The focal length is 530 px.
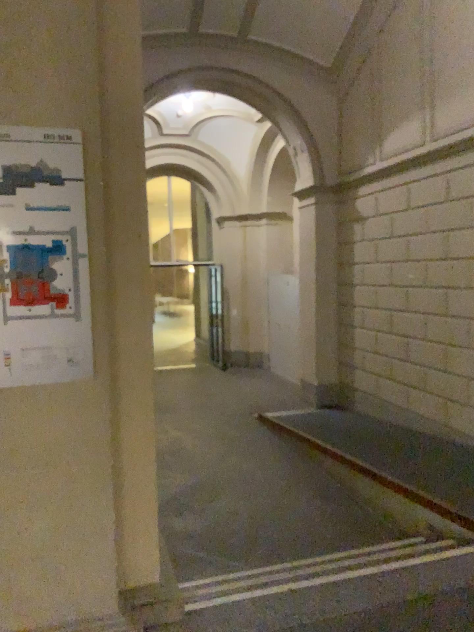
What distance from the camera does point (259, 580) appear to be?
9.17 feet

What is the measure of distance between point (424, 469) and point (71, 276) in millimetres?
3554

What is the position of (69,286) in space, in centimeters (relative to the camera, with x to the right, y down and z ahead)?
(-61, -10, 192)

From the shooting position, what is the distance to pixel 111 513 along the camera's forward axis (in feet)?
6.67

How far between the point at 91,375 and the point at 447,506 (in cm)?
263

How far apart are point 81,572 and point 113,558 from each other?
0.12 m

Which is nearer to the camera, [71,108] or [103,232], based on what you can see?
[71,108]

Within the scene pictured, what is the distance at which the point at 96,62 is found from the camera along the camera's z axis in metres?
1.97

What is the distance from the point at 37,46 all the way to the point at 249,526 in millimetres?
3517

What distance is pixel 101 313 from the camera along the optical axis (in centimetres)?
199

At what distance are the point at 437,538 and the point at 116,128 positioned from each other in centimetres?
303

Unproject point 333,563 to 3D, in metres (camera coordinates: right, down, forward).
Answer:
(0.54, 1.42, 3.05)

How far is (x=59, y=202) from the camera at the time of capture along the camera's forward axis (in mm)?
1887

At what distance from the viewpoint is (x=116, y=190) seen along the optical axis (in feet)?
6.86

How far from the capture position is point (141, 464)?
7.17 feet

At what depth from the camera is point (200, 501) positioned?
4664 millimetres

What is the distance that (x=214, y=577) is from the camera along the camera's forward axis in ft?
9.18

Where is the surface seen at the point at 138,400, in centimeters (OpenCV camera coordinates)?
(-40, 35, 216)

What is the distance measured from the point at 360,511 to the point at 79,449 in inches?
118
